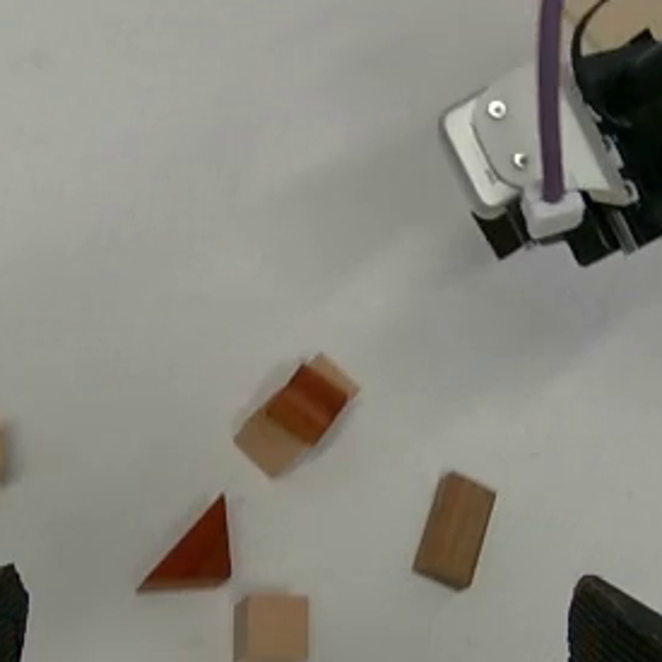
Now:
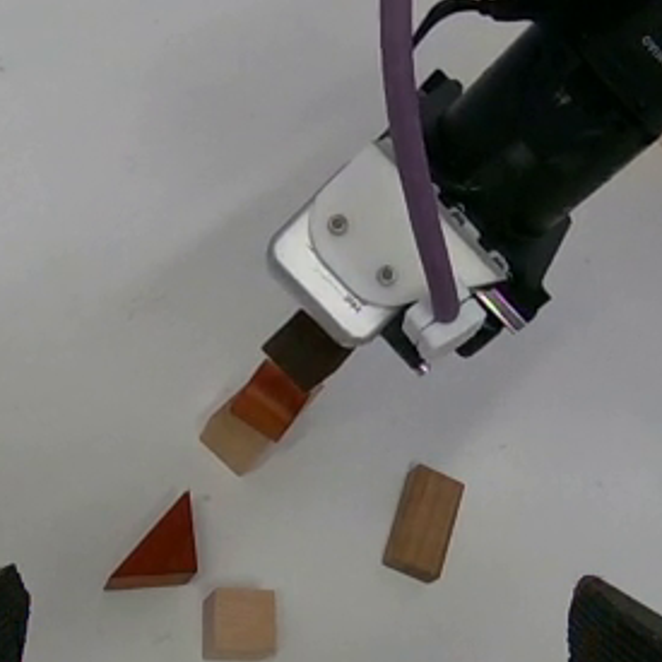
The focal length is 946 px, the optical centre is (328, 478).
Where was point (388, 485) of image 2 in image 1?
[421, 492]
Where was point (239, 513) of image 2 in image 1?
[273, 518]
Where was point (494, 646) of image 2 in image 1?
[522, 656]
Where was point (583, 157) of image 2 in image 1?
moved
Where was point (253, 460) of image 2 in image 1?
[287, 465]
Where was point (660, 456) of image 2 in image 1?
out of view
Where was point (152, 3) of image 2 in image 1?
out of view
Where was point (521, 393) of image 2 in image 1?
[553, 401]
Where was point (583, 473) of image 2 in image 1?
[614, 483]
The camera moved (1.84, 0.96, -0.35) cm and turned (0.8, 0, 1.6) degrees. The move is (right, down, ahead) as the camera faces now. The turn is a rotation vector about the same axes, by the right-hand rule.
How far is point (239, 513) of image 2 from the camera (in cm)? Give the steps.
Match in image 1: (273, 518)
Lens distortion: small
Without the rotation = (273, 518) rotated by (-0.8, 0, -1.6) degrees = (274, 533)
Disparity in x = 274 - 239 = 35 px
Pixels from centre = 274 - 328 = -54 px
Depth = (focal length * move right - pixels from centre * move ahead) / disparity = (946 * 1.84 - (-54) * (-0.35)) / 35 = (1740.64 - 18.9) / 35 = 1721.74 / 35 = 49.2 cm
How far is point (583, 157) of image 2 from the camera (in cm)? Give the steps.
Match in image 1: it moved, so can't triangulate
Depth by eye: about 30.5 cm
